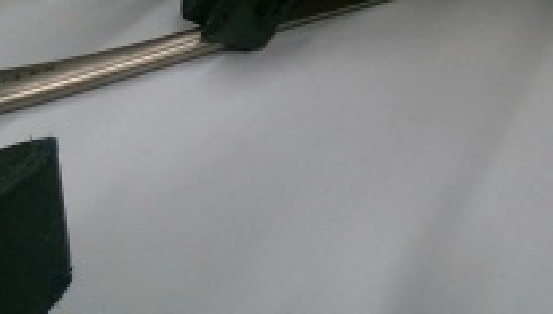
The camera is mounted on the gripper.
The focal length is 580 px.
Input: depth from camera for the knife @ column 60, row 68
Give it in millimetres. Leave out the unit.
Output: 199
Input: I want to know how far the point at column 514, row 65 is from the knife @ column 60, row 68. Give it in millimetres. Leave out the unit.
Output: 170
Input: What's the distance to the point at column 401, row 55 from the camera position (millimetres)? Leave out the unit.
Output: 225
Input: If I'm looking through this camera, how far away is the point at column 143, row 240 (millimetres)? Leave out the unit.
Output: 166
